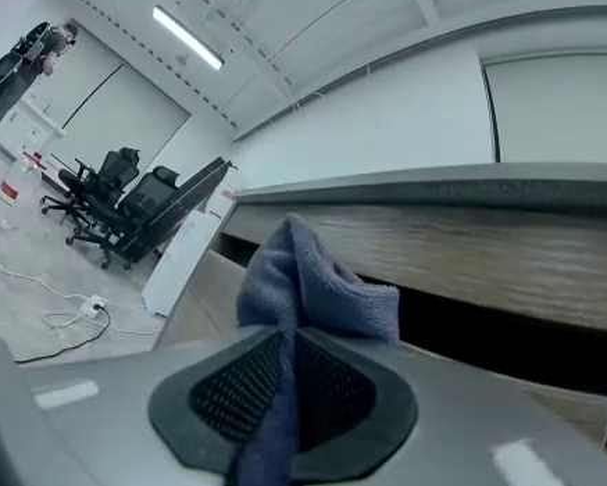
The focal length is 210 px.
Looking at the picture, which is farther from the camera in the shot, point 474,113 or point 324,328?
point 474,113

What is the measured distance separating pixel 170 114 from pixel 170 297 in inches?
129.16

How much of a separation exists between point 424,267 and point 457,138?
0.959 meters

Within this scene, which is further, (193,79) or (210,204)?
(193,79)

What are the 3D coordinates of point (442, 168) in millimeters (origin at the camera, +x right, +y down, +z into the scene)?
(75, -39, 97)

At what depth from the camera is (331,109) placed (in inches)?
64.42

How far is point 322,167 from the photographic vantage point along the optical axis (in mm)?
1239

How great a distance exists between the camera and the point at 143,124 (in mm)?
2571

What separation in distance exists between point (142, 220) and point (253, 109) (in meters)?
2.388

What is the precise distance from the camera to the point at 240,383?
75mm

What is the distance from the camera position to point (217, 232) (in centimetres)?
29.1

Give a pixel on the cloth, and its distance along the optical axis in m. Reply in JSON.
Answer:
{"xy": [307, 283], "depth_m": 0.107}

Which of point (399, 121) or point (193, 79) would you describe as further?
point (193, 79)

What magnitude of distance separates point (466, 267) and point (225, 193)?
1.639 meters

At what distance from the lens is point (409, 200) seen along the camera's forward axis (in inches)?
4.59

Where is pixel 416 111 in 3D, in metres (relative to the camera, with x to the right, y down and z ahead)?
(0.621, -0.697, 0.931)

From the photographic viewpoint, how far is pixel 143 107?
2.494 meters

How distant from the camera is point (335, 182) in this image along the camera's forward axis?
0.154m
